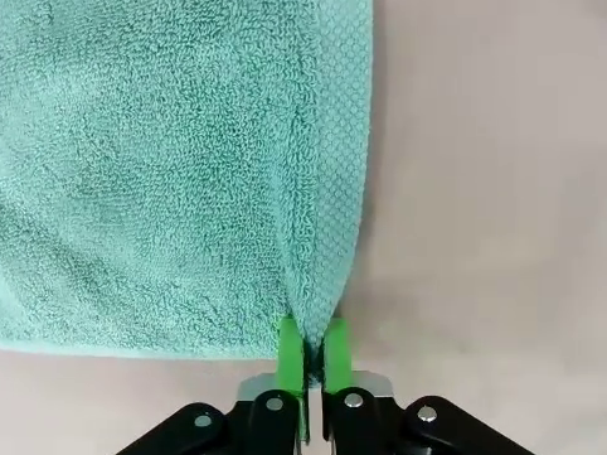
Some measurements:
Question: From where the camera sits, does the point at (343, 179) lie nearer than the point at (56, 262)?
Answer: Yes

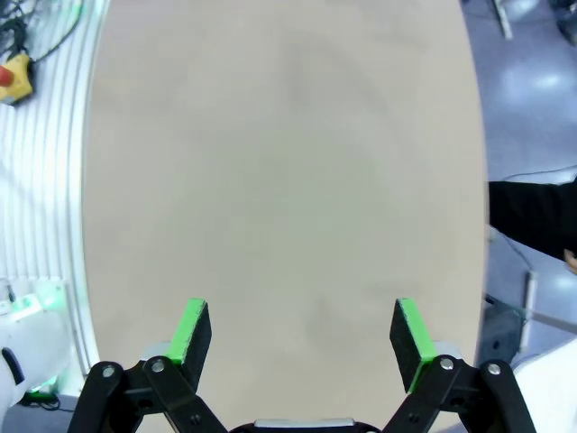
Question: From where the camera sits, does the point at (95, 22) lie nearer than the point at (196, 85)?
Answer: No

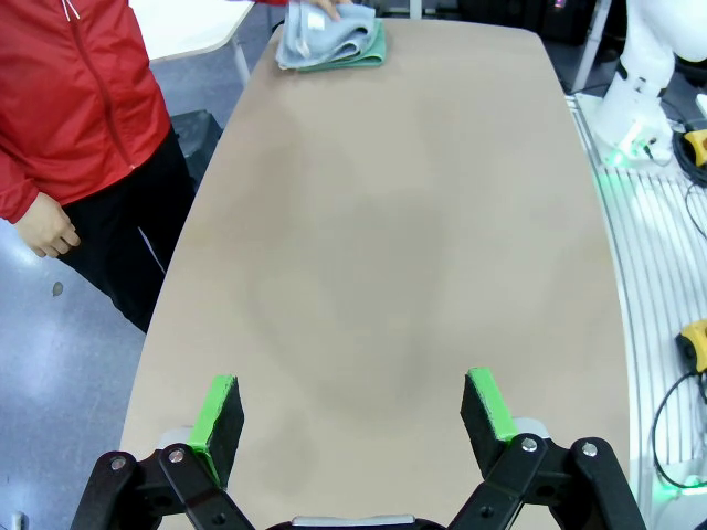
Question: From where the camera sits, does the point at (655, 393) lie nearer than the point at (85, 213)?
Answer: Yes

